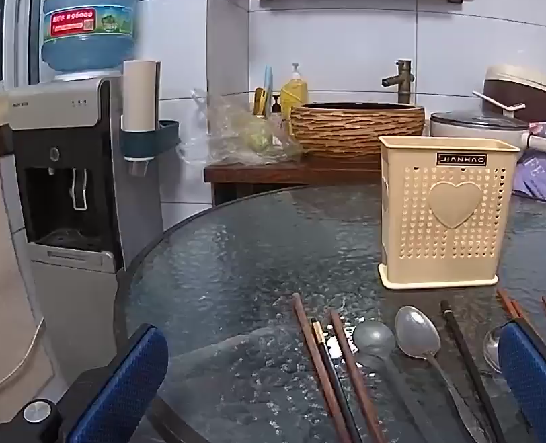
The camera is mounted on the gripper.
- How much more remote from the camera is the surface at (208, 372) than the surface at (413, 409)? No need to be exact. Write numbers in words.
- six centimetres
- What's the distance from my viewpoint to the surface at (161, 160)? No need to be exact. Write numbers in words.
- one hundred seventeen centimetres
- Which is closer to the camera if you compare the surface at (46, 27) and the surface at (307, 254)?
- the surface at (307, 254)
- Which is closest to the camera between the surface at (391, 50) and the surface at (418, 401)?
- the surface at (418, 401)
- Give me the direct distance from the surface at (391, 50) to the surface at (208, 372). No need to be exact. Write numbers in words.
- one hundred thirty centimetres
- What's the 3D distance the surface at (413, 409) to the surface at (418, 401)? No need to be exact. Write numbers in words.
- one centimetre
